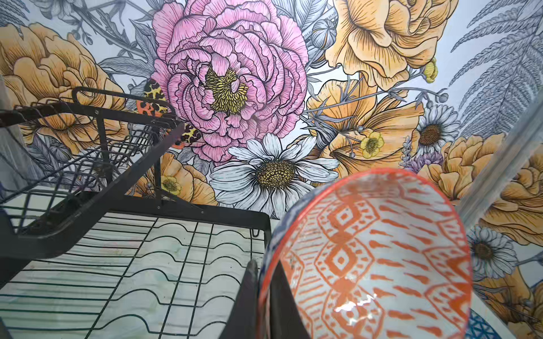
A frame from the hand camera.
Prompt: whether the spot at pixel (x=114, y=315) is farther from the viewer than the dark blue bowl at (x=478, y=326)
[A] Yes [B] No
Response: B

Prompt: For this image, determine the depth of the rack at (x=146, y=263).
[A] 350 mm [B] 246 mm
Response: A

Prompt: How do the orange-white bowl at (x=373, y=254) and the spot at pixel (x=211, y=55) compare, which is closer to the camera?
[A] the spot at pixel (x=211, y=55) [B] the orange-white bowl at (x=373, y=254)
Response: B

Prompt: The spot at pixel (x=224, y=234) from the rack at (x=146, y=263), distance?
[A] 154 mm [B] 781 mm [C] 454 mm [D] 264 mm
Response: A

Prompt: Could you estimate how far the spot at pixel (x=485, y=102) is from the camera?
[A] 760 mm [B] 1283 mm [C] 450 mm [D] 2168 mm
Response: C

